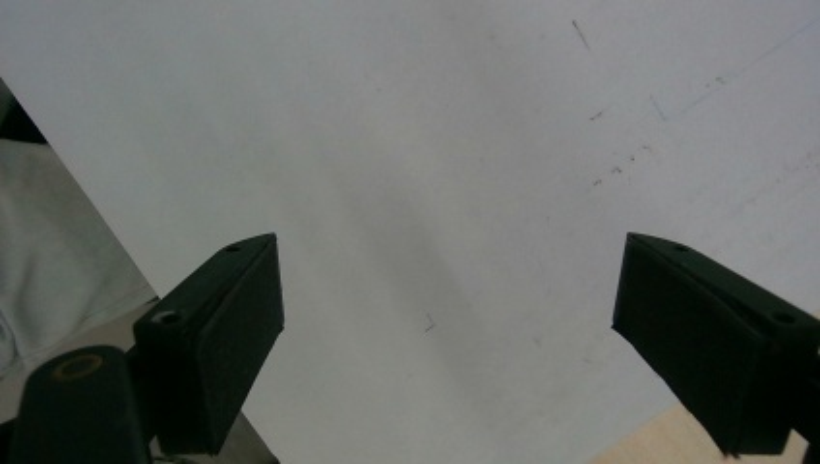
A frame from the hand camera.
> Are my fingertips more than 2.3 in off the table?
yes
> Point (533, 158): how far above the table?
0.0 in
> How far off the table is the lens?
7.9 in
